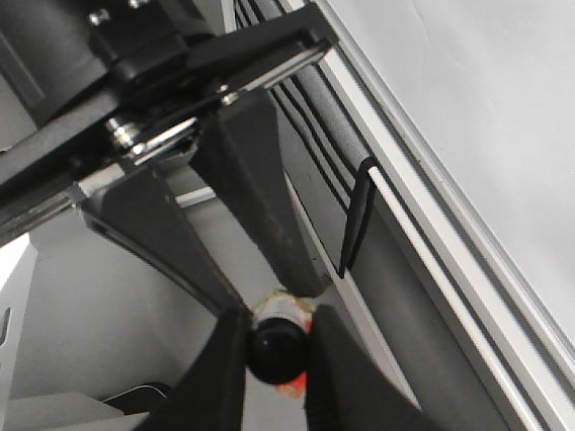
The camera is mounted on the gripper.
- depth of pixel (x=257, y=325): 11.0 cm
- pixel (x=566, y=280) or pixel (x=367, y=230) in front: pixel (x=566, y=280)
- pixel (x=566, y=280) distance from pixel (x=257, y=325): 23.1 cm
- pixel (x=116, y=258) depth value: 128.1 cm
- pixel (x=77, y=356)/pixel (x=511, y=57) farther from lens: pixel (x=77, y=356)
